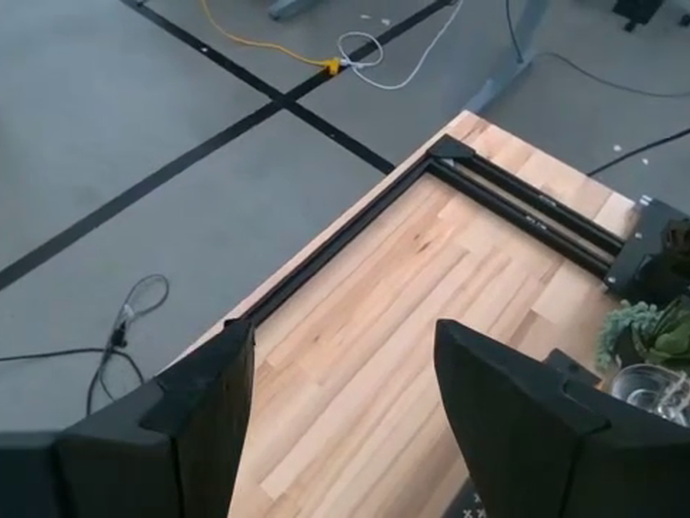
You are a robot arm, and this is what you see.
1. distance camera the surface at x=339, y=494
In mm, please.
489 millimeters
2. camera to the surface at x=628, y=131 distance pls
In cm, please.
232.5 centimeters
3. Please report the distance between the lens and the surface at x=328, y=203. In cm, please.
185.5 centimeters
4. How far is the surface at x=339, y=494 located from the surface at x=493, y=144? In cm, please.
63.7 centimeters
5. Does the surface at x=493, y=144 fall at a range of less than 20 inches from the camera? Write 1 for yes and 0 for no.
0
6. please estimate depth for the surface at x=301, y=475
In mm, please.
494 millimeters
